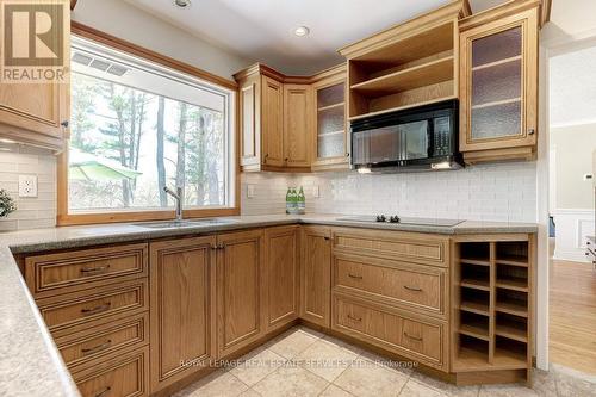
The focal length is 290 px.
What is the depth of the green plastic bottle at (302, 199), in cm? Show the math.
Edge pixels: (301, 185), (301, 214)
Real size ≈ 29.9 cm
Size in pixels = 214 − 185 = 29 px
Depth = focal length × real size / size in pixels = 290 × 29.9 / 29 = 299.0 cm
